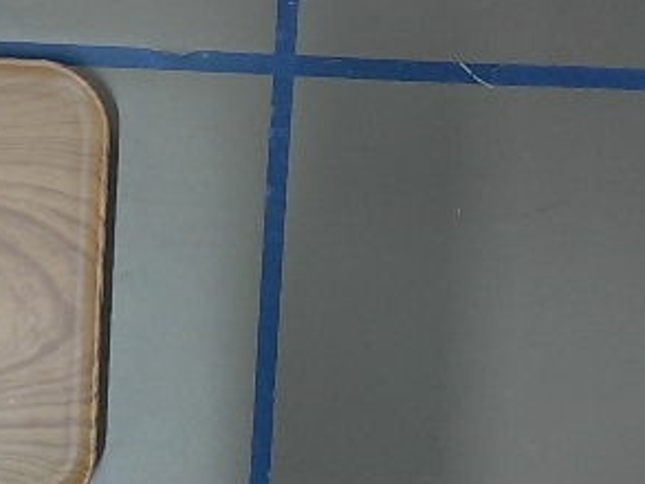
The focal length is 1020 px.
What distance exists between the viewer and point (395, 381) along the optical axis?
517 mm

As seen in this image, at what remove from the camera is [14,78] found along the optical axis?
1.541ft

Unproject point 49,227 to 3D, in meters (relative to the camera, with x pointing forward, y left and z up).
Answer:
(0.482, 0.132, 0.007)

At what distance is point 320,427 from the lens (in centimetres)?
51.6

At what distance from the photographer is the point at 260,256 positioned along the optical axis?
499mm

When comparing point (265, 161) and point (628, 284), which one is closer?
point (265, 161)

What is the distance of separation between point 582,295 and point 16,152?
0.284 m

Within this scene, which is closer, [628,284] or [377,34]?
[377,34]

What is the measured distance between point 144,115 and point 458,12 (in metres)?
0.157

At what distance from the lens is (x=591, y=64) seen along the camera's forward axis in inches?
19.87

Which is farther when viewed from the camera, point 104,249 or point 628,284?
point 628,284

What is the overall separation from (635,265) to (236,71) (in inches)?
8.50

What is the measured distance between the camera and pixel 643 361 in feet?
1.742

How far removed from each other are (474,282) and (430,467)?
3.77 inches

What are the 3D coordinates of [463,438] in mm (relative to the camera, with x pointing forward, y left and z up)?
(526, -69, -98)

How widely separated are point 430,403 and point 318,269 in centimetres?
8.8

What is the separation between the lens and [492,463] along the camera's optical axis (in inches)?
20.86

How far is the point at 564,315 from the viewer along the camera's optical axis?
522mm

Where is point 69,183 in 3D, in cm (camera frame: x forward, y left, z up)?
(48.0, 12.1, 2.8)

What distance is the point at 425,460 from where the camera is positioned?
525 mm

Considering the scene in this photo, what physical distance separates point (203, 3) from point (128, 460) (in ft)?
0.749
